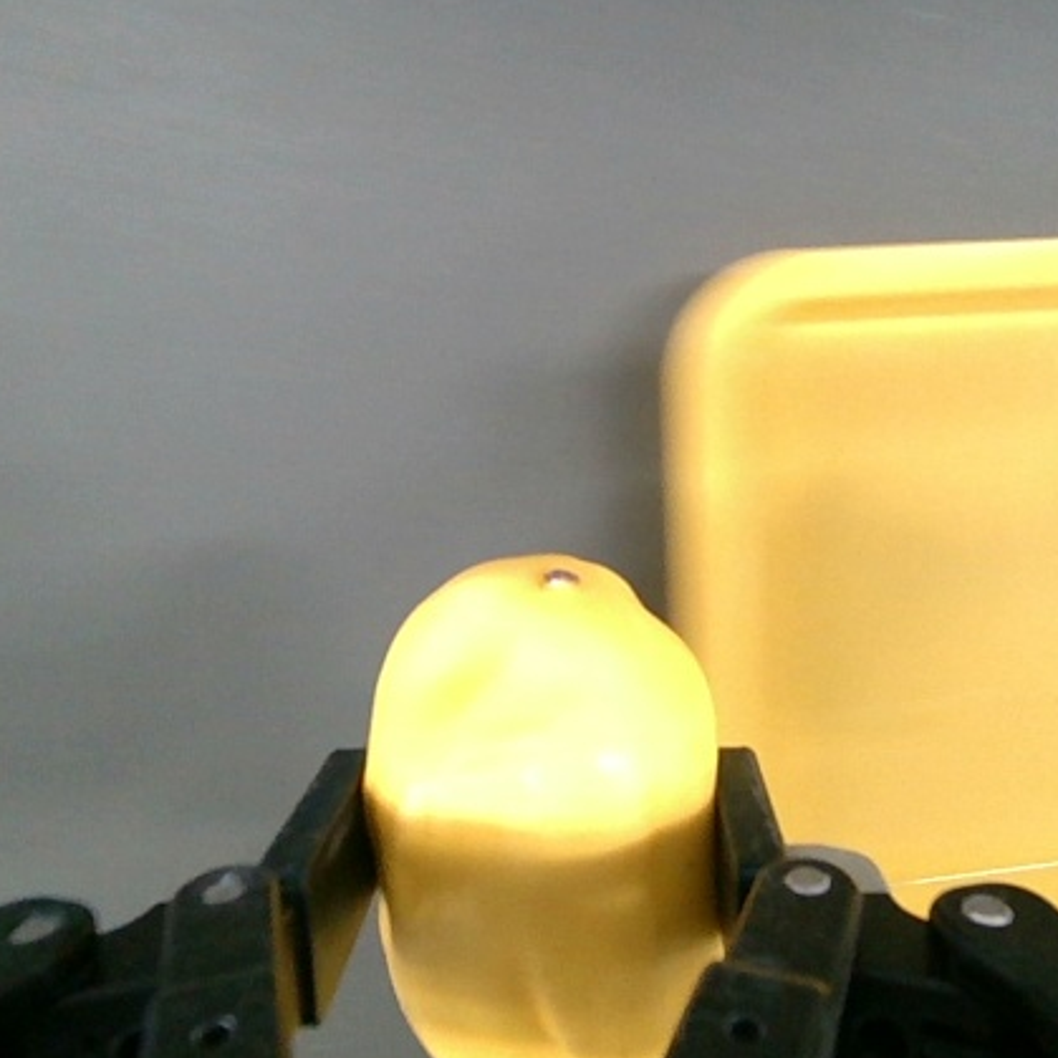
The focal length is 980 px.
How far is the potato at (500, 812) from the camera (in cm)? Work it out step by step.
Real size: about 5.0 cm
Edges: (368, 816), (714, 807)
Apparent size = sqrt((714 - 368)^2 + (816 - 807)^2) = 346 px
Depth = focal length * real size / apparent size = 980 * 5.0 / 346 = 14.2 cm
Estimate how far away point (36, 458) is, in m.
0.29
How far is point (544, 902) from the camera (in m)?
0.13
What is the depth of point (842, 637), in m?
0.34
